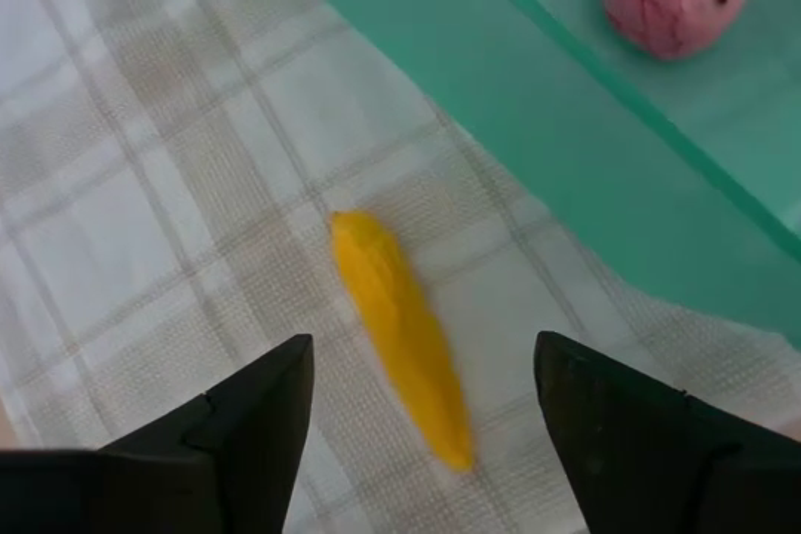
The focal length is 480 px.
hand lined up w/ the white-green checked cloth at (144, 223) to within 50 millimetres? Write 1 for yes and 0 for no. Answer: 0
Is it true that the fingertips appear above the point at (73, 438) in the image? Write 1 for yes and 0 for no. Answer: 1
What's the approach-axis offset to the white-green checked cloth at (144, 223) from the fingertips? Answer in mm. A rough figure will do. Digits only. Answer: 25
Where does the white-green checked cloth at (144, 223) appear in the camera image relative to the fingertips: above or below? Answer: above
